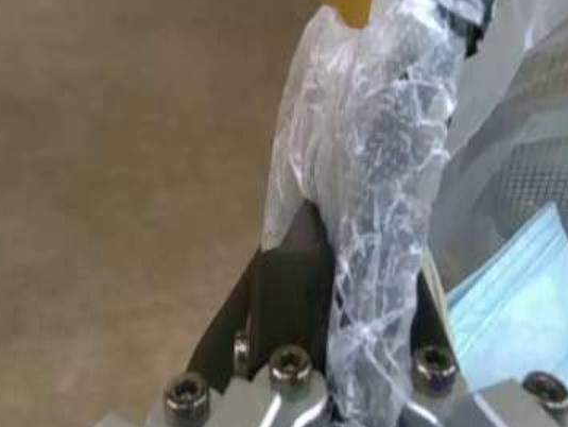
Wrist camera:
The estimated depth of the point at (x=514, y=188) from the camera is 22 cm.
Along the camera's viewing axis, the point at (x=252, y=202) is 64 cm out.
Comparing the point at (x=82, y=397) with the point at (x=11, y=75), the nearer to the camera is the point at (x=82, y=397).
